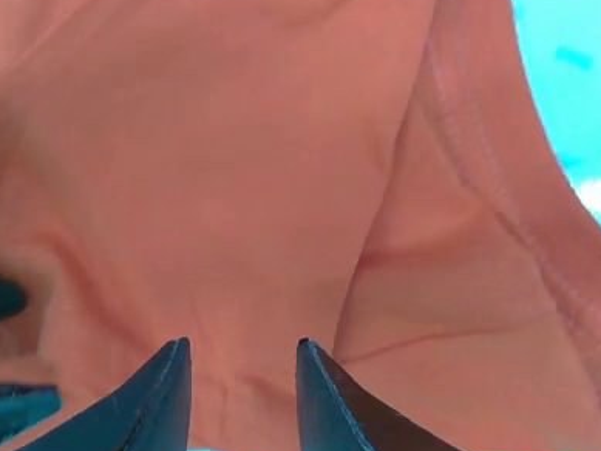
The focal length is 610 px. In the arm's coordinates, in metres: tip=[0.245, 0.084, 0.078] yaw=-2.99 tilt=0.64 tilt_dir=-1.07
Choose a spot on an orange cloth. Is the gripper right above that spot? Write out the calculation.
Orange cloth: at (240, 127)
Going straight down, the gripper lands at: (283, 294)
Gap right in the image ≈ -0.014 m
Gap up in the image ≈ 0.053 m
Image right, in the arm's axes = (cos(yaw), sin(yaw)) = (cos(-2.99), sin(-2.99)) = (-0.989, -0.151)
Image up, in the arm's axes = (-sin(yaw), cos(yaw)) = (0.151, -0.989)
Move = gap right * image right + gap up * image up = -0.014 * (-0.989, -0.151) + 0.053 * (0.151, -0.989) = (0.022, -0.050) m
New position = tip + move = (0.245, 0.084) + (0.022, -0.050) = (0.267, 0.034) m
Distance to move = sqrt(0.022^2 + (-0.050)^2) = 0.055 m
Lined up (within 0.02 m)? 0.055 >= 0.02, so no
